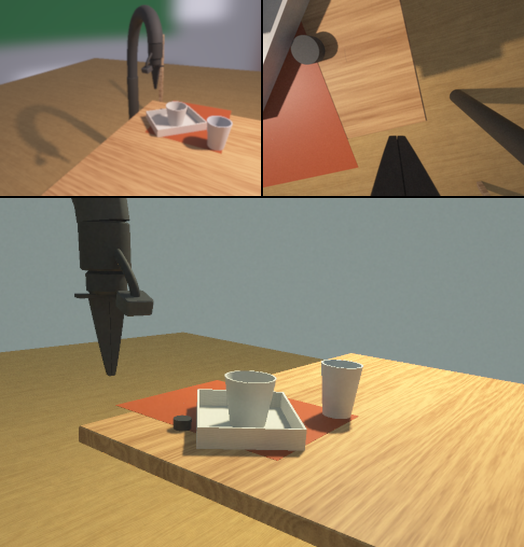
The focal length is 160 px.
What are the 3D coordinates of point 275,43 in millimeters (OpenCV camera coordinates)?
(-118, -54, 155)

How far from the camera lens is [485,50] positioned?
100.1 centimetres

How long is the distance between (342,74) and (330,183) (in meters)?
1.37

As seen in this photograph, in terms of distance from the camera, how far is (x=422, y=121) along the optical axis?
216 mm

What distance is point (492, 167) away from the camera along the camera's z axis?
1258 millimetres

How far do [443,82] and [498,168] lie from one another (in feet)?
2.62

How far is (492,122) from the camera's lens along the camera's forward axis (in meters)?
0.65

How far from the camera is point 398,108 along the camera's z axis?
210mm

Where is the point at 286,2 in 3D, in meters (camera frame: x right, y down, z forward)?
(-0.095, -0.085, 0.140)

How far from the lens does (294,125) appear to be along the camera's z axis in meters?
0.21

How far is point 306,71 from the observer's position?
0.629 ft

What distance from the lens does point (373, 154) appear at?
47.45 inches

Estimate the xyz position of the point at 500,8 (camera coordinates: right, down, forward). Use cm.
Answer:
(58.5, -49.2, 93.5)

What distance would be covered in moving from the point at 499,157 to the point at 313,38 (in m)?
1.45

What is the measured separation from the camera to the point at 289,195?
1.31m
